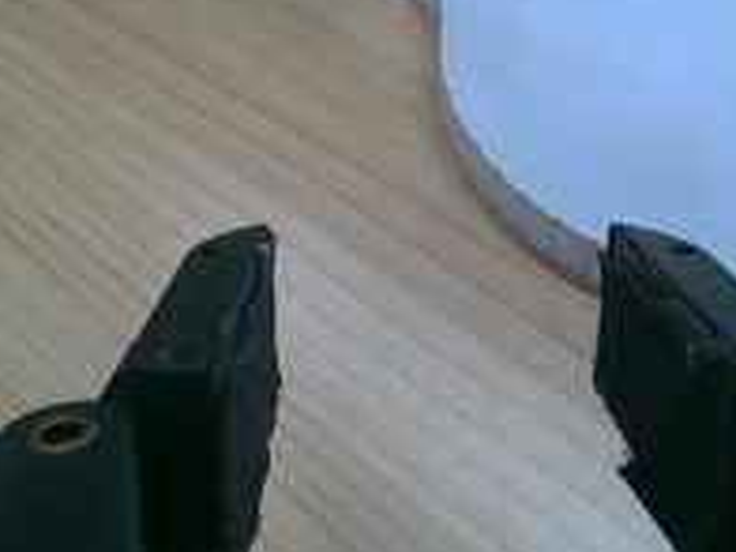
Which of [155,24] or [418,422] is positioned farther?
[155,24]

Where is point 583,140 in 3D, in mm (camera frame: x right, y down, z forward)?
(53, -34, 201)

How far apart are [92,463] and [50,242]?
0.17 metres

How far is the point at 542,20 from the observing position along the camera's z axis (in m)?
0.23

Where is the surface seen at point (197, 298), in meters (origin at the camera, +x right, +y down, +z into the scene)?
(-0.018, 0.002, 0.085)

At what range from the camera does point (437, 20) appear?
0.25m

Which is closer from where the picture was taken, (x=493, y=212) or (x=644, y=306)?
(x=644, y=306)

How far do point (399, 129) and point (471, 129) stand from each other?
28 millimetres

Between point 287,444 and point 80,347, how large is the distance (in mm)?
60

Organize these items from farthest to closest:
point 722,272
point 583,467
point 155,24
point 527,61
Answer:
point 155,24 > point 527,61 > point 583,467 > point 722,272

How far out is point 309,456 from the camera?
180 millimetres

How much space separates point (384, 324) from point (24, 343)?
90mm

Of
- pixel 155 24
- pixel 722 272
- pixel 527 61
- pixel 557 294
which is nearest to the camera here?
pixel 722 272

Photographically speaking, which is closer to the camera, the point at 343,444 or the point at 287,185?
the point at 343,444

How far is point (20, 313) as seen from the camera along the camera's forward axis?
0.21 meters

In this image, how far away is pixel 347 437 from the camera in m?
0.18

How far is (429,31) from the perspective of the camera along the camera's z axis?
0.819 feet

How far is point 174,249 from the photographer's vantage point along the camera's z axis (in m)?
0.21

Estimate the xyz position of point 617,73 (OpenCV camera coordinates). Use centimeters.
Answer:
(6.6, -5.3, 21.2)

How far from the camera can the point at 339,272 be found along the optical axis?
20.5 cm

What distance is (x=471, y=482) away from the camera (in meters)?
0.17

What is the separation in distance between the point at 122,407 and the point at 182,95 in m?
0.19

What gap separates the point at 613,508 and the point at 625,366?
3.25 inches
